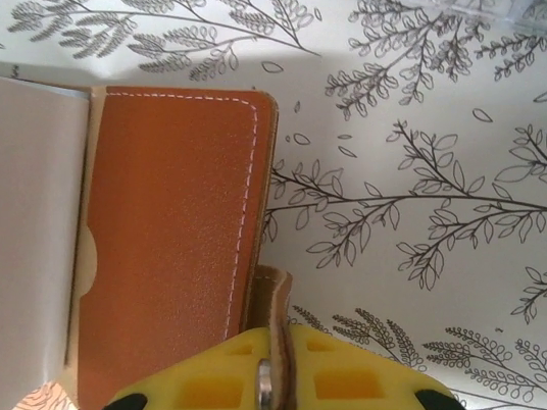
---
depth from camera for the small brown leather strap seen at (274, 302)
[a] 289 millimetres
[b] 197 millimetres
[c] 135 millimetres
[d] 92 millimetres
d
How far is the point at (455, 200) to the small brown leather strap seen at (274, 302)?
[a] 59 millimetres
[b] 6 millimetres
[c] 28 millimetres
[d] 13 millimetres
a
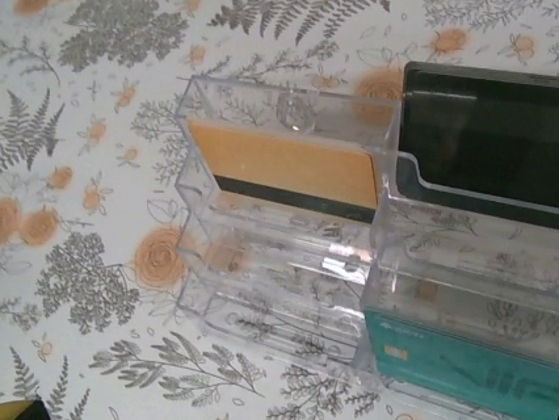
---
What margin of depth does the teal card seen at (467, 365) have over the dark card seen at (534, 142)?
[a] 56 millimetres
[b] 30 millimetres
b
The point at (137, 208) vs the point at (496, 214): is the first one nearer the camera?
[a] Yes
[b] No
b
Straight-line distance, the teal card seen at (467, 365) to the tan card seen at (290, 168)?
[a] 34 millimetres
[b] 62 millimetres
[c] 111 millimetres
c
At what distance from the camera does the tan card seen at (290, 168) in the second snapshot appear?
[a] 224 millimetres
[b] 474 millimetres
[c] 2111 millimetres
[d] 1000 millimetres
a
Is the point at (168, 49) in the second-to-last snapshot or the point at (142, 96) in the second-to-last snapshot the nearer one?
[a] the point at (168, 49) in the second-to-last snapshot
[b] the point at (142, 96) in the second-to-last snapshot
b
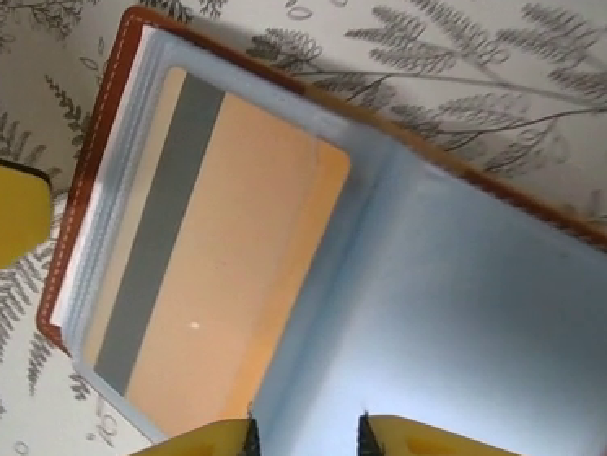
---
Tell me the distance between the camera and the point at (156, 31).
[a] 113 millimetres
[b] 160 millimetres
b
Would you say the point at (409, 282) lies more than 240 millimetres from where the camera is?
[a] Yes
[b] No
b
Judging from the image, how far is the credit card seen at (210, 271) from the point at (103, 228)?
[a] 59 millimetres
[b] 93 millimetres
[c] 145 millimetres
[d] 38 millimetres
d
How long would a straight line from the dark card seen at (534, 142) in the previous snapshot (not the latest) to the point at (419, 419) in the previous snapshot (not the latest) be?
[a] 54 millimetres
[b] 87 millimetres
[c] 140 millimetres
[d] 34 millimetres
c
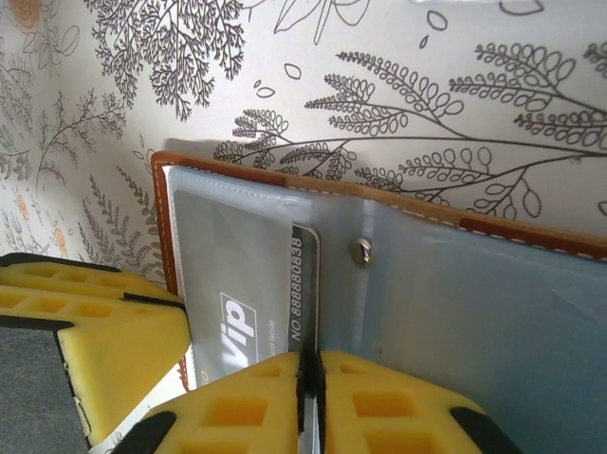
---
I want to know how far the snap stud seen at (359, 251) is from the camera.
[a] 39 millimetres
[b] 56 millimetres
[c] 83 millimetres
c
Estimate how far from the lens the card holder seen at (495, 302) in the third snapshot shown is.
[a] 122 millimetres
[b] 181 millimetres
a
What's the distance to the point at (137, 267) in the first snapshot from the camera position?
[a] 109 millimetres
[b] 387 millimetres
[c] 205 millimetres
a
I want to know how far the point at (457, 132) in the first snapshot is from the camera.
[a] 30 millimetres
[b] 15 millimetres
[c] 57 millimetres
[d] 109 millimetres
d
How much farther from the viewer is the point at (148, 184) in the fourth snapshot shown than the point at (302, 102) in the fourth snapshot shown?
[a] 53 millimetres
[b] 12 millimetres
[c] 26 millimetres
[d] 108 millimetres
a
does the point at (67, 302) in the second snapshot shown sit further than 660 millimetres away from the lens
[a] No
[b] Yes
a
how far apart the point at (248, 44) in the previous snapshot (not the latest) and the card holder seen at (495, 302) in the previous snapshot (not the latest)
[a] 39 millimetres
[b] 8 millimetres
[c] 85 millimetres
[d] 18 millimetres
c
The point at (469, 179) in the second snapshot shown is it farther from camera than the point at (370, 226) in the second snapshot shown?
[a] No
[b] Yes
a
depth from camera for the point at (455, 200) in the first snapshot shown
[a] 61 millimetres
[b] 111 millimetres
b
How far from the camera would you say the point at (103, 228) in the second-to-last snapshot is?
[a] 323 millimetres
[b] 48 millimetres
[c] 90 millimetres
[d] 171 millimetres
d
